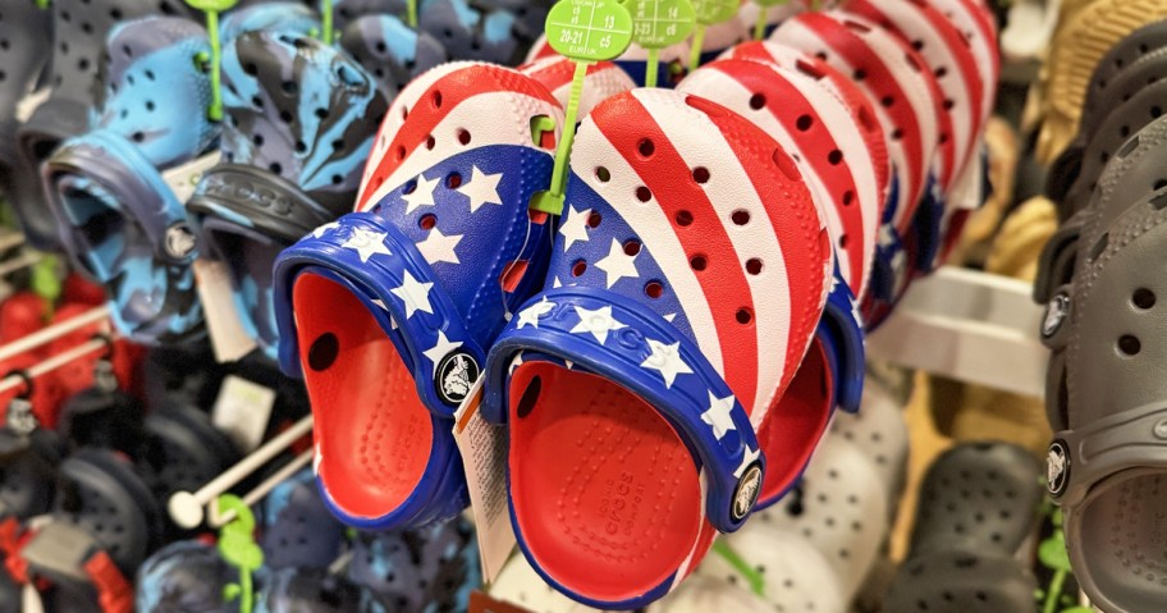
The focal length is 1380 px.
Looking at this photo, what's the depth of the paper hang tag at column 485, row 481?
50.1 centimeters
